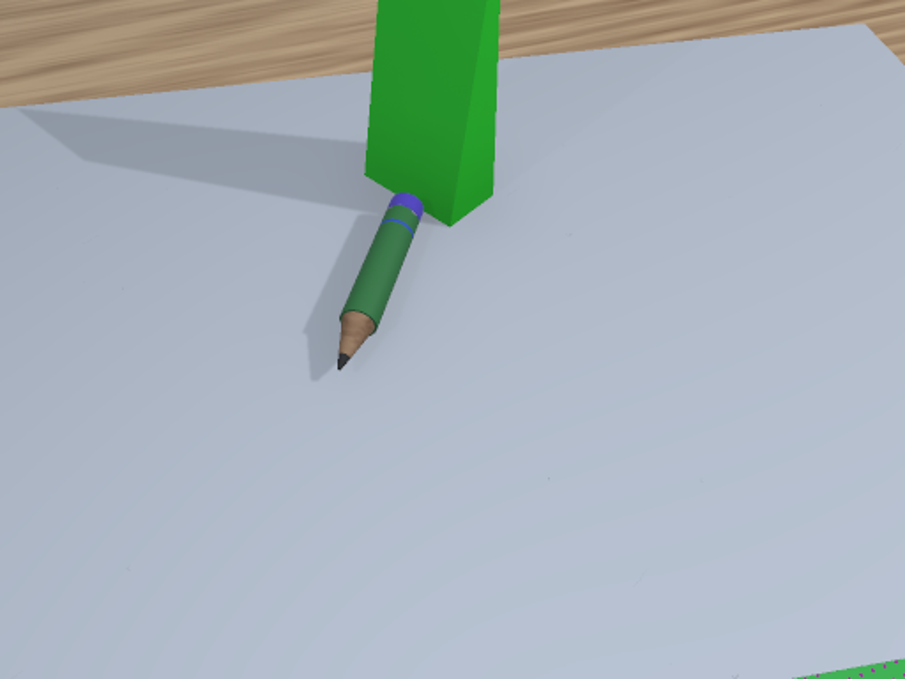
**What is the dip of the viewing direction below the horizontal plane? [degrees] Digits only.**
50

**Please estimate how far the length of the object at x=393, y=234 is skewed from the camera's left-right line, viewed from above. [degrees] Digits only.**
77

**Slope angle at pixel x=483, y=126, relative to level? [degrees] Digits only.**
90

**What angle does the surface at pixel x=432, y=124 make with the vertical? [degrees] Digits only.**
13

